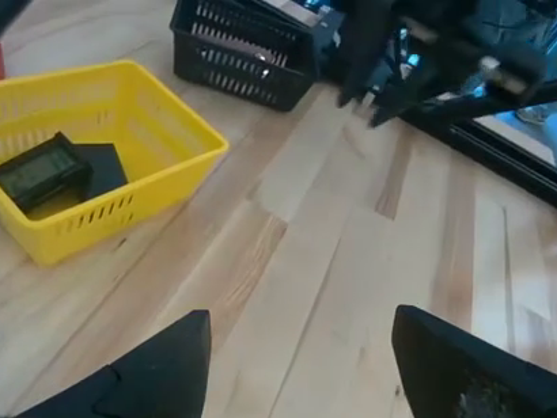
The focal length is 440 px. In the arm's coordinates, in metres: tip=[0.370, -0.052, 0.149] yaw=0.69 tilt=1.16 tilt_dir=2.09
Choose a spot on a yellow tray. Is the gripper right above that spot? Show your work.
Yellow tray: pixel (158, 114)
Where the gripper would land: below the picture
Error right in the picture: about -0.061 m
Error up in the picture: about 0.247 m
Picture right, in the arm's axes = (cos(yaw), sin(yaw)) = (cos(0.69), sin(0.69)) = (0.771, 0.637)
Picture up, in the arm's axes = (-sin(yaw), cos(yaw)) = (-0.637, 0.771)
Move = error right * picture right + error up * picture up = -0.061 * (0.771, 0.637) + 0.247 * (-0.637, 0.771) = (-0.204, 0.152) m
New position = tip + move = (0.370, -0.052) + (-0.204, 0.152) = (0.166, 0.100) m
Distance to move = sqrt((-0.204)^2 + 0.152^2) = 0.254 m
Lined up (within 0.02 m)? 0.254 >= 0.02, so no
